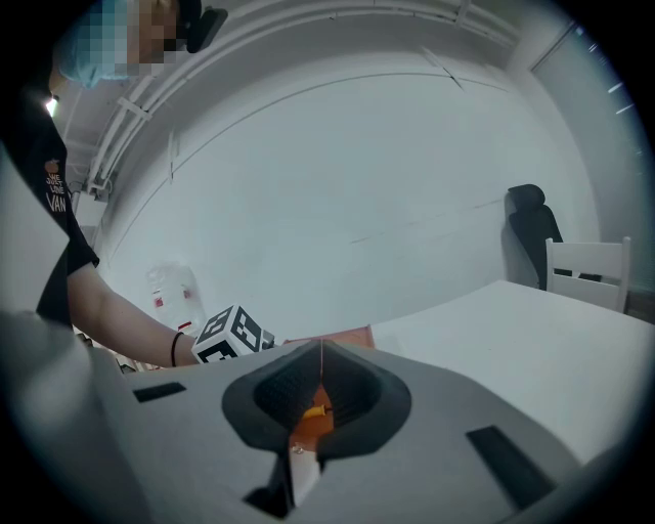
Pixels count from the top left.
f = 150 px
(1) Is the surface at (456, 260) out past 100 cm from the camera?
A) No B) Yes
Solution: A
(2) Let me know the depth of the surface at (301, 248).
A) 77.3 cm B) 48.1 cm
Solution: A
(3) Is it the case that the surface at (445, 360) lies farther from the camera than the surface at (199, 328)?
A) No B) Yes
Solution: A
